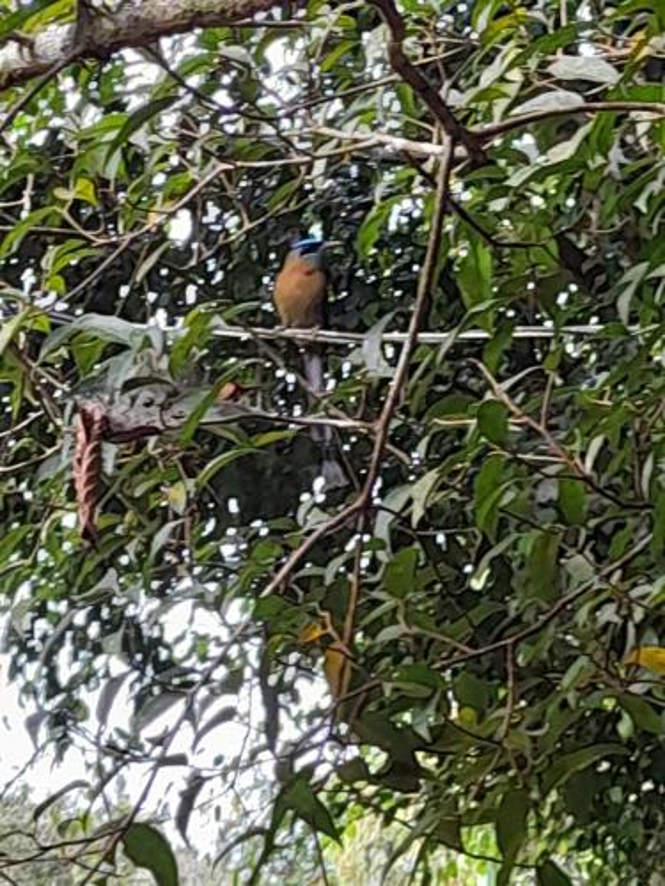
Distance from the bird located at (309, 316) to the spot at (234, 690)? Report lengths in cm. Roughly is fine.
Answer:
132 cm.
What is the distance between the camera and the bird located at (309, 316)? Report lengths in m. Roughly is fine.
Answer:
3.60 m.
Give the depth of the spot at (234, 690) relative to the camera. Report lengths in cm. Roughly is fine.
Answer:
237 cm.
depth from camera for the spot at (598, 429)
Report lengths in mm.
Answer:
2514 mm.
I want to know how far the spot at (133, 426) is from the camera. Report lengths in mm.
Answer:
2534 mm.
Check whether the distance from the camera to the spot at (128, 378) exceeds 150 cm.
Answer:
Yes.
